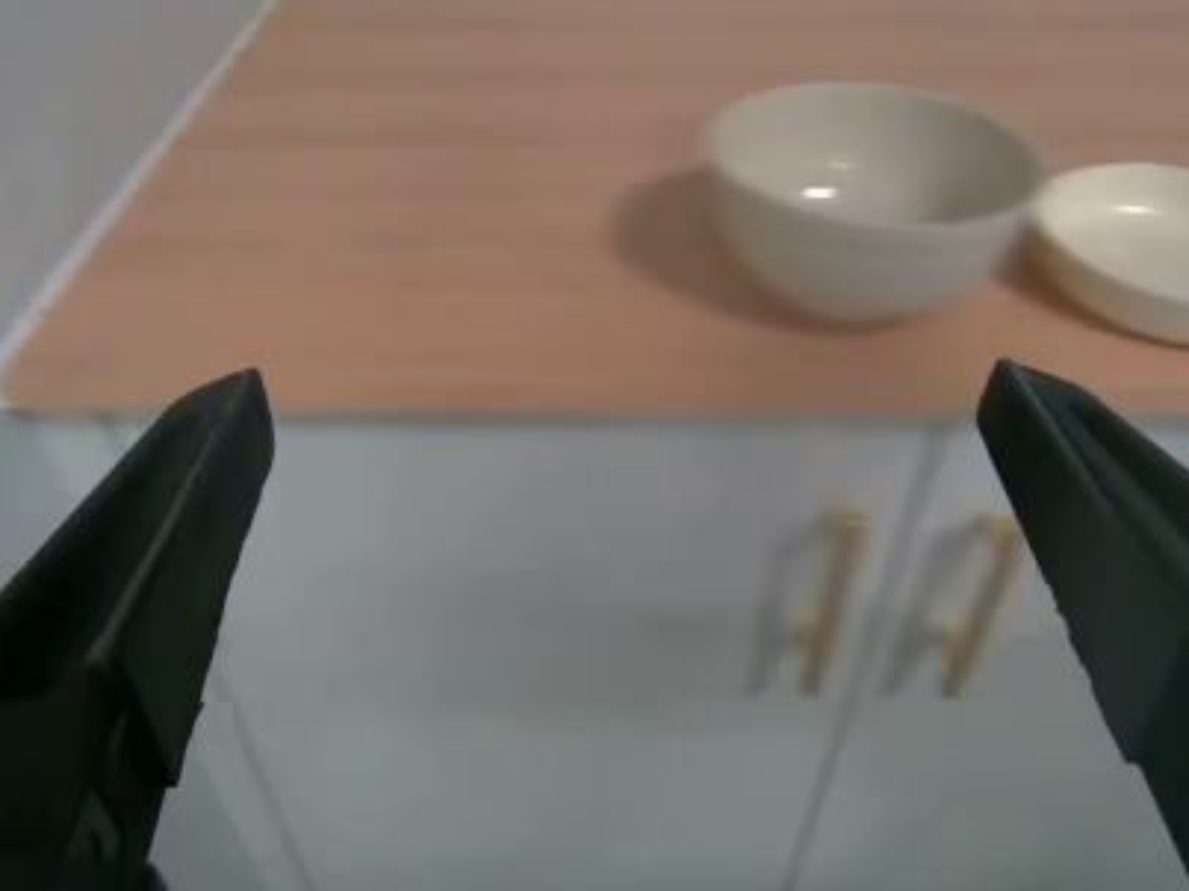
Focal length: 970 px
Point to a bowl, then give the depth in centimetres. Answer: (x=865, y=190), 47cm
